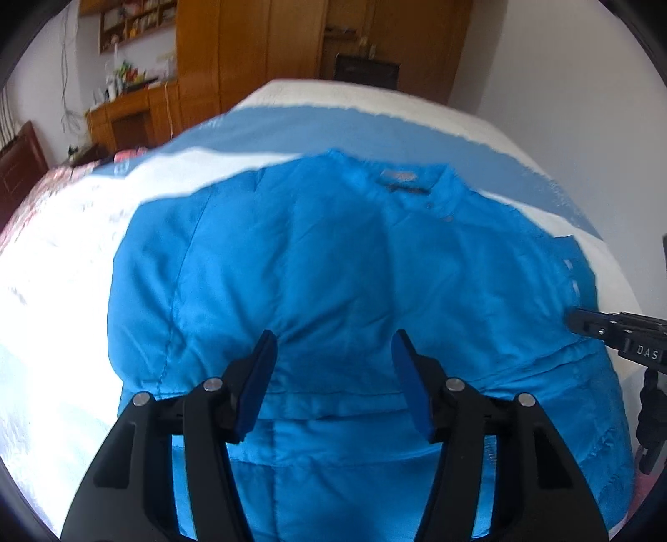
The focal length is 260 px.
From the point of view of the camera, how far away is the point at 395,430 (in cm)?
10.7

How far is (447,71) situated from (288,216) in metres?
2.67

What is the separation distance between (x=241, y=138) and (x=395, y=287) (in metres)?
0.31

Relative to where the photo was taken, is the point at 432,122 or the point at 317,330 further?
the point at 432,122

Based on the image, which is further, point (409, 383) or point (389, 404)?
point (389, 404)

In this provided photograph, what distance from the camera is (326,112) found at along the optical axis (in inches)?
17.59

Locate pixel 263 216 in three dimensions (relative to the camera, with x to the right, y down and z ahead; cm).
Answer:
(-5.7, -4.5, 19.2)

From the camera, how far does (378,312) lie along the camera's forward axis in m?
0.15

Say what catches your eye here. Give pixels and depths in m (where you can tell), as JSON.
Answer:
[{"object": "big blue jacket", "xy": [317, 259], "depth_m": 0.168}, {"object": "bed", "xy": [58, 259]}]

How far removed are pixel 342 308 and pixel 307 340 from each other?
28 mm

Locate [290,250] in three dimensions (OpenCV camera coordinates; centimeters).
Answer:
(-3.1, -1.6, 17.2)

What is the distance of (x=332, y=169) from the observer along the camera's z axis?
0.24 meters

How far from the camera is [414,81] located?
5.980 feet

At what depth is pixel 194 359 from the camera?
0.11 metres

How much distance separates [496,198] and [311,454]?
1.264ft

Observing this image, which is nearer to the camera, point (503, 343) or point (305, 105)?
point (503, 343)

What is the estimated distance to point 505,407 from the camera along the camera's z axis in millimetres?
64

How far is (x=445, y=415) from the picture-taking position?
63mm
